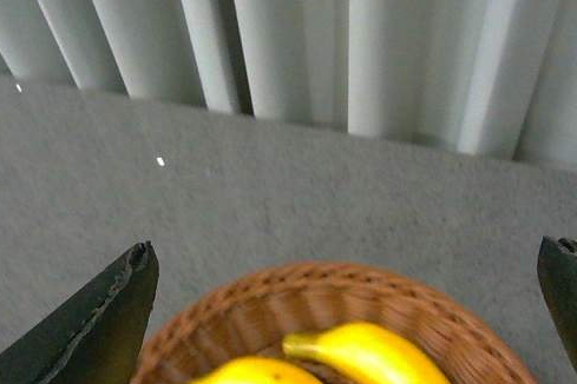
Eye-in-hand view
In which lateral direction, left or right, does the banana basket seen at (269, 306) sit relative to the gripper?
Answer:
Left, judging by the image.
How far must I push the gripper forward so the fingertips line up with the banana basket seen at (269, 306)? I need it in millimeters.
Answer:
It's 139 millimeters.
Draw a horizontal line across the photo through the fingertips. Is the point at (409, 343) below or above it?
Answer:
The point at (409, 343) appears below the fingertips in the photo.
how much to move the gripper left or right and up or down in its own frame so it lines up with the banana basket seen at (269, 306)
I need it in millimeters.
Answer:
Move 25 millimeters left and 177 millimeters down.
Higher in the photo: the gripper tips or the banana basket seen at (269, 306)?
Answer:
The gripper tips are higher in the photo.
